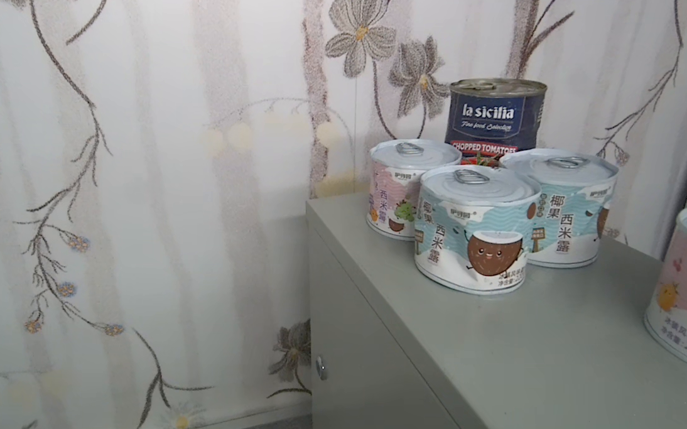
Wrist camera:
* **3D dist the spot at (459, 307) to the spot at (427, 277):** 36 millimeters
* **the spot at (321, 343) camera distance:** 472 millimeters
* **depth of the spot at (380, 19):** 542 millimeters
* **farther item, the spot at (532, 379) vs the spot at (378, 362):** the spot at (378, 362)
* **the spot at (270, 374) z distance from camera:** 657 millimeters
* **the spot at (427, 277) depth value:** 326 millimeters
